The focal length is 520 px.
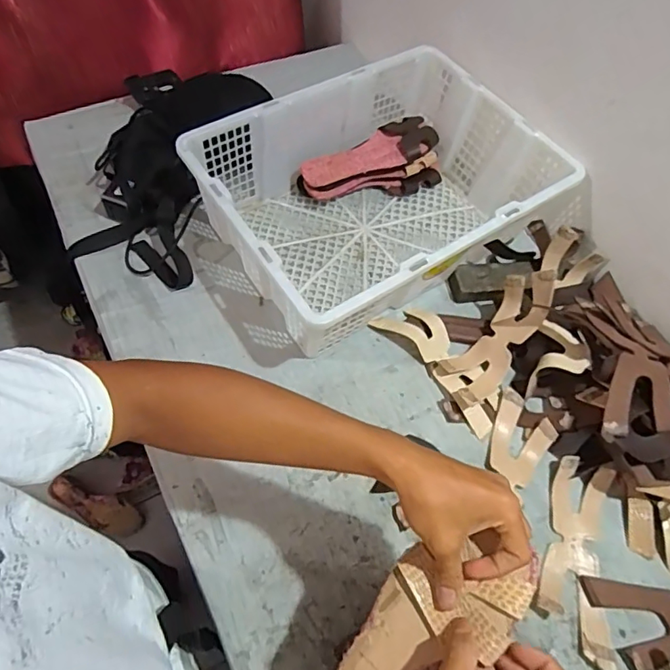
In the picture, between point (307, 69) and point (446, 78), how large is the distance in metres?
0.358

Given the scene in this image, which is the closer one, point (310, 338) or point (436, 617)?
point (436, 617)

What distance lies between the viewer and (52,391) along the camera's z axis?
1.069ft

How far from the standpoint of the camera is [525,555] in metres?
0.407

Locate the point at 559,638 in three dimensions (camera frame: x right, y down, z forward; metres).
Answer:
(0.247, 0.334, 0.619)

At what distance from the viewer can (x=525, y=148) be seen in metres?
0.784

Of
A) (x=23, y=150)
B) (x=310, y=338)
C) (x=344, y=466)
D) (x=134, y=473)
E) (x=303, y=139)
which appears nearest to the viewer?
(x=344, y=466)

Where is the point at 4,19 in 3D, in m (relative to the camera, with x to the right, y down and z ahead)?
(-0.579, -0.552, 0.841)

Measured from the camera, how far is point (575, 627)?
2.040 feet

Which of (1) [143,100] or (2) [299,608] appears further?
(1) [143,100]

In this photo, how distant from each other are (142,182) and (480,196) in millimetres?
556

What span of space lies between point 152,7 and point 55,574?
3.034 feet

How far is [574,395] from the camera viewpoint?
2.356ft

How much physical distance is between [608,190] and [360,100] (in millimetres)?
392

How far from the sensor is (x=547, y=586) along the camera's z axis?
64.0 cm

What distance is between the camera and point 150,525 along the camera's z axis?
1254 mm

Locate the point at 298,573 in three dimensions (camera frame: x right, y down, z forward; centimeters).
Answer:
(-4.3, 26.9, 60.9)

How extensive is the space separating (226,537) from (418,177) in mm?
632

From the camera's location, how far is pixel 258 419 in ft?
1.325

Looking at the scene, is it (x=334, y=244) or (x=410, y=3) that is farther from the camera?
(x=410, y=3)

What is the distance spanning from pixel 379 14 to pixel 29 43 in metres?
0.683

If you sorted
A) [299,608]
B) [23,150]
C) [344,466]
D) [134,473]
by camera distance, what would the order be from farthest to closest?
[134,473] → [23,150] → [299,608] → [344,466]

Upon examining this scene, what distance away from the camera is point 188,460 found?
0.647m
